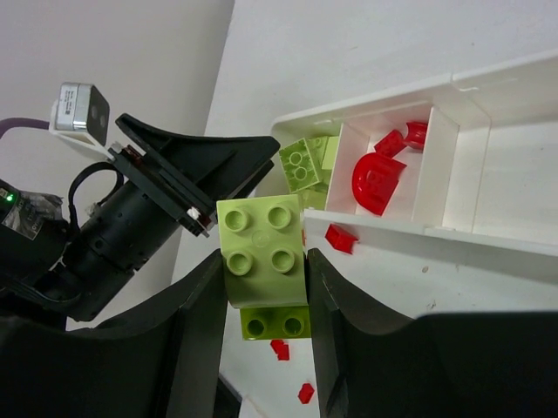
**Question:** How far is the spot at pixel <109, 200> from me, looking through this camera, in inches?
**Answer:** approximately 10.1 in

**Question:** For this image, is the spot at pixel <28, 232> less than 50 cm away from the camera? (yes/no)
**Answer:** yes

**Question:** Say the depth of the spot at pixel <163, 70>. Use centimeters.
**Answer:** approximately 70.5 cm

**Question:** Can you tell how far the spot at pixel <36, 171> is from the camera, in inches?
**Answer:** approximately 23.5 in

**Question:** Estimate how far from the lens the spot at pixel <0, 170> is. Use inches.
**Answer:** approximately 22.4 in

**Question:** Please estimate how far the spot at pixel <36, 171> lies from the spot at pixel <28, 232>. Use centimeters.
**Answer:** approximately 47.4 cm

